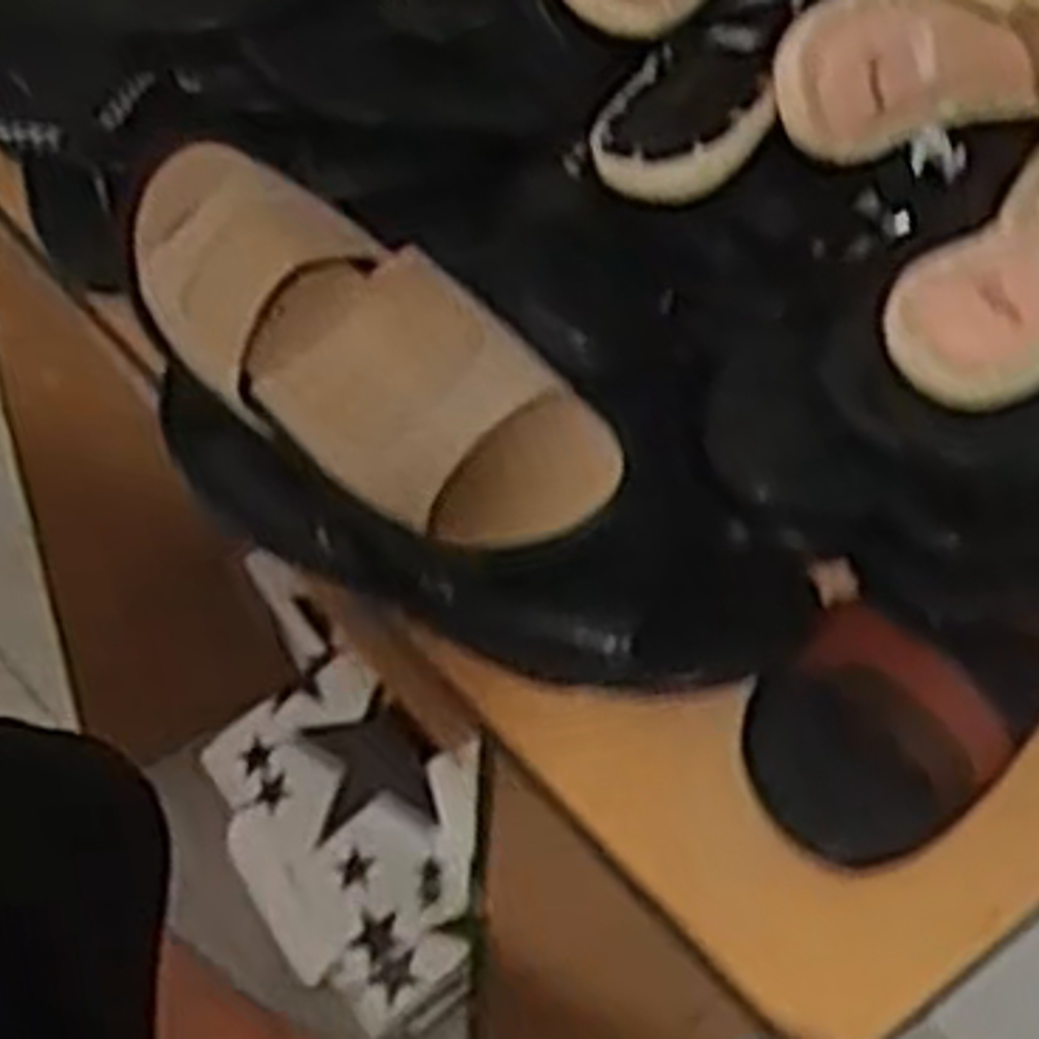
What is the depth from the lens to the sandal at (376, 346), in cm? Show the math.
Edge pixels: (139, 202), (606, 505)
True span parallel to the image plane ≈ 25.1 cm
Span in the image = sqrt((606 - 139)^2 + (505 - 202)^2) = 557 px
Focal length ≈ 1870 px
Distance from the camera = focal length * true span / span in the image = 1870 * 25.1 / 557 = 84.3 cm
